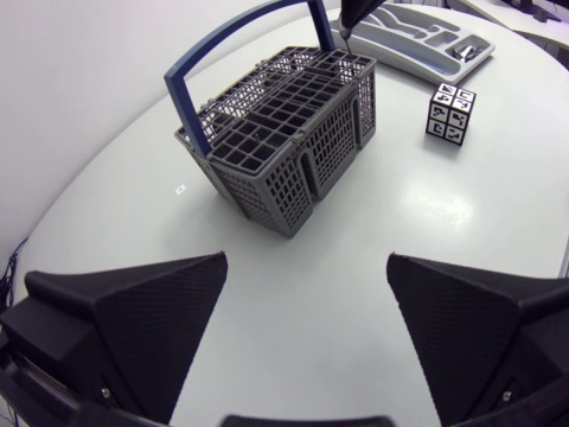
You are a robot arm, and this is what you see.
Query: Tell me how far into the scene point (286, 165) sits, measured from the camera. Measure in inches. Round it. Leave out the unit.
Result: 9
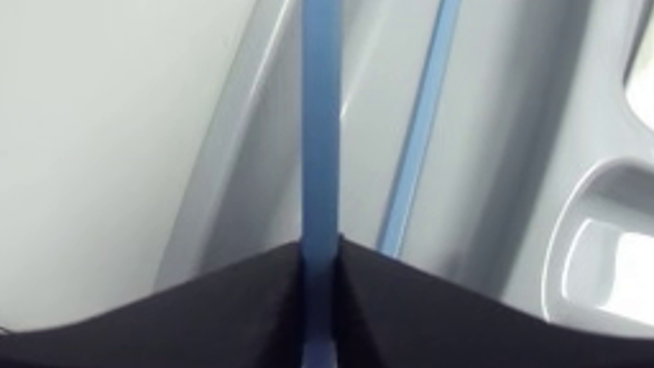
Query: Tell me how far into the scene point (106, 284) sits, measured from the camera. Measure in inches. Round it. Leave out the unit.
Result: 8
